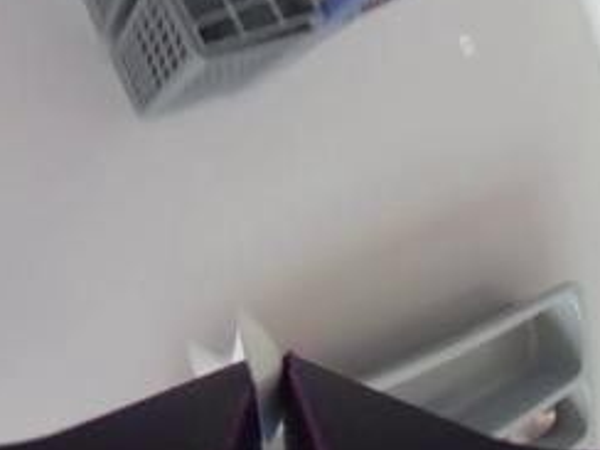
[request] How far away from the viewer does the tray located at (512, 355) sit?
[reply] 19.0 in.
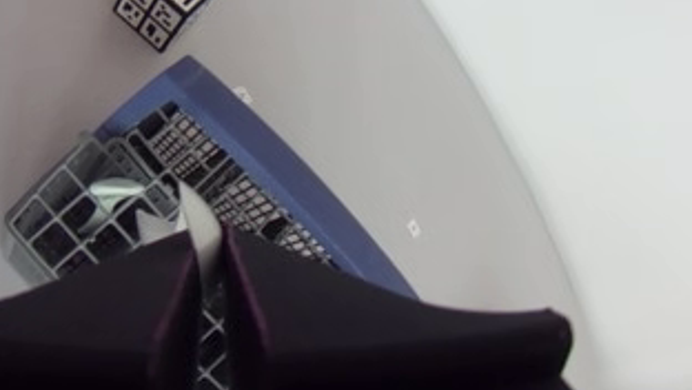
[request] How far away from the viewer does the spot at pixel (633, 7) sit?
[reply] 21.4 in.
